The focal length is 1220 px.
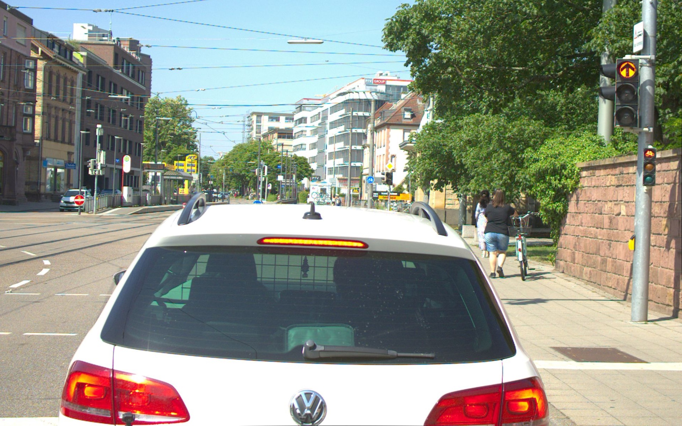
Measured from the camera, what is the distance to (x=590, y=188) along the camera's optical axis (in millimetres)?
21068

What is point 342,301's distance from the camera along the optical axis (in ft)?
12.7

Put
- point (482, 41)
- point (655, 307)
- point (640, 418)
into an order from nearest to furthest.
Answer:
point (640, 418)
point (655, 307)
point (482, 41)

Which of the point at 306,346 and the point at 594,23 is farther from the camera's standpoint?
the point at 594,23

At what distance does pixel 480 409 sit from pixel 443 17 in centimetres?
2294

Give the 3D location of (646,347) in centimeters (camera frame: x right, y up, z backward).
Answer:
(307, -137, -1216)

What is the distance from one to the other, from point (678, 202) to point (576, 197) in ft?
20.9

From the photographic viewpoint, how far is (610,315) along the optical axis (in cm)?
1582

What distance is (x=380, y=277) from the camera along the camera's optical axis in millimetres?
3847

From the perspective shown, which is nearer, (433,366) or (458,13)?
(433,366)

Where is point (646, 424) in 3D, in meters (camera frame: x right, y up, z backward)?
(1.95, -1.36, -7.70)

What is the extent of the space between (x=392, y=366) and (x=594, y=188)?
17689 millimetres

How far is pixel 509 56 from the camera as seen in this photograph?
26531 millimetres

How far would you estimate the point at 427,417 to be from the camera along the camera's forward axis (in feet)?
11.8

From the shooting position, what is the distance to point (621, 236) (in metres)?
18.8

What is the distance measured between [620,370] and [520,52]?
16.3 metres

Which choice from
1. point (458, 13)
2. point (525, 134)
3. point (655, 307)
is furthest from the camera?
point (525, 134)

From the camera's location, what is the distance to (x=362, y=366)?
3.65 m

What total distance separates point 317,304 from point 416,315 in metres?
0.33

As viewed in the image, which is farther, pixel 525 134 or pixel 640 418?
pixel 525 134

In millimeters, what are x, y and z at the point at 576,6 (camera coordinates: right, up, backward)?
(4708, 3978, -24077)

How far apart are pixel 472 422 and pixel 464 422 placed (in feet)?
0.28

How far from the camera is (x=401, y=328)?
3761mm
